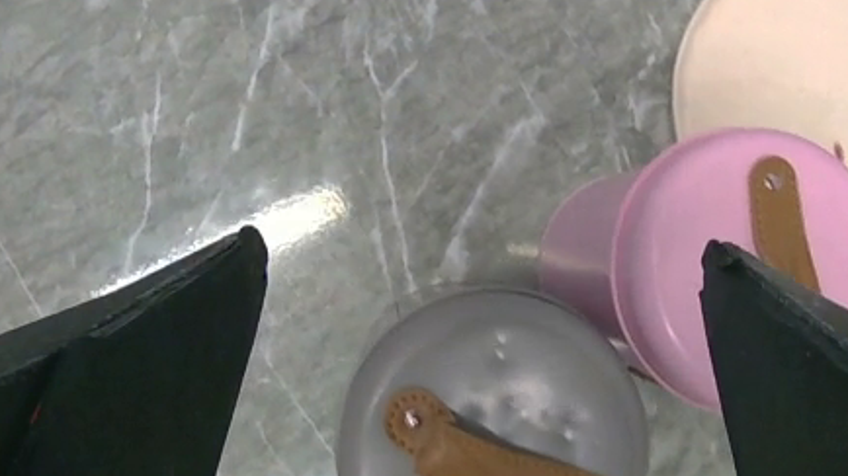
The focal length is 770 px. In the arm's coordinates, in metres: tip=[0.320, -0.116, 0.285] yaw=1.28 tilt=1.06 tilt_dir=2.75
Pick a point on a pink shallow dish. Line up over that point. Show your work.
Pink shallow dish: at (823, 41)
Where the gripper would land: (416, 278)
Offset right in the image ≈ 0.241 m
Offset up in the image ≈ 0.145 m
Image right, in the arm's axes = (cos(yaw), sin(yaw)) = (cos(1.28), sin(1.28)) = (0.287, 0.958)
Image up, in the arm's axes = (-sin(yaw), cos(yaw)) = (-0.958, 0.287)
Move = offset right × image right + offset up × image up = 0.241 × (0.287, 0.958) + 0.145 × (-0.958, 0.287) = (-0.070, 0.272) m
New position = tip + move = (0.320, -0.116) + (-0.070, 0.272) = (0.250, 0.156) m
Distance to move = √((-0.070)² + 0.272²) = 0.281 m
Already lined up (within 0.02 m)? 0.281 ≥ 0.02, so no
